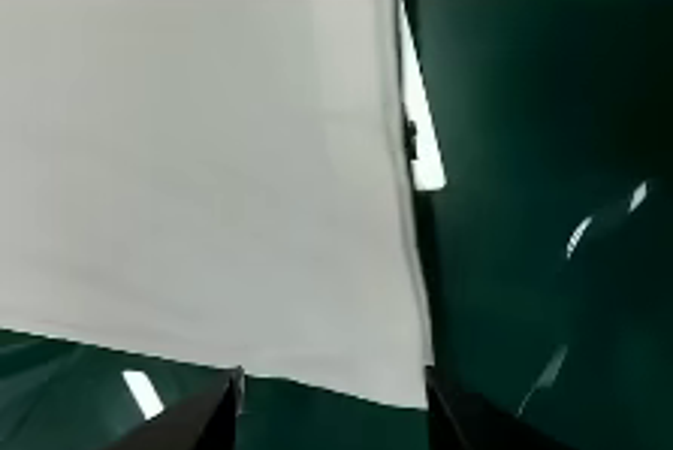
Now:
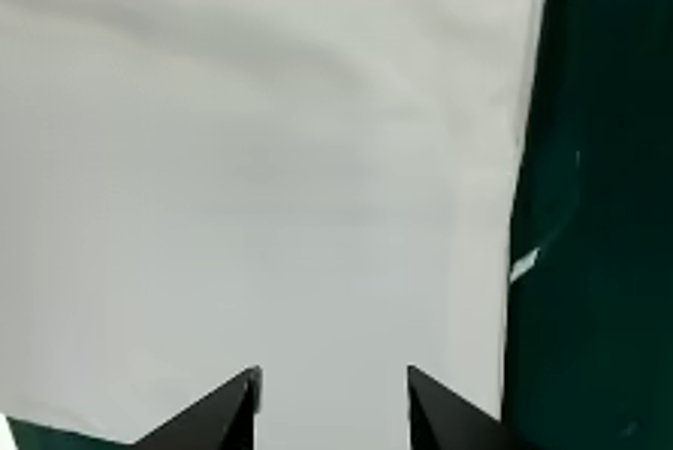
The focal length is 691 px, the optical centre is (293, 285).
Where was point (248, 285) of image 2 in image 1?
[149, 85]
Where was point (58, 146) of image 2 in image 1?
out of view
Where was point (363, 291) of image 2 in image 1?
[278, 43]
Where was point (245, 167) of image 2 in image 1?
out of view
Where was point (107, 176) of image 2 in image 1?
out of view
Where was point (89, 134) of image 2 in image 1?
out of view
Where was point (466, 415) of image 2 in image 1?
on the gripper
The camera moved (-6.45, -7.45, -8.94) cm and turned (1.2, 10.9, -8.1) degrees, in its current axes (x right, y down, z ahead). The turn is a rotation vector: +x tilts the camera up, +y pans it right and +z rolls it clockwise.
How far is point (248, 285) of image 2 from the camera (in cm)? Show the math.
Match in image 1: (149, 85)
Lens distortion: small
With the camera's turn undone = (149, 85) rotated by (-1.2, -10.9, 8.1) degrees = (37, 61)
Shift in y = 61 − 285 = -224 px
Pixels from centre = 61 − 285 = -224 px
Depth = (focal length × move down − pixels from centre × move ahead) / shift = (691 × (-7.45) − (-224) × (-8.94)) / (-224) = (-5147.95 − 2002.56) / (-224) = -7150.51 / (-224) = 31.9 cm
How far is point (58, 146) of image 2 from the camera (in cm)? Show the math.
Match in image 1: out of view, so can't triangulate
Depth by eye ≈ 32.0 cm
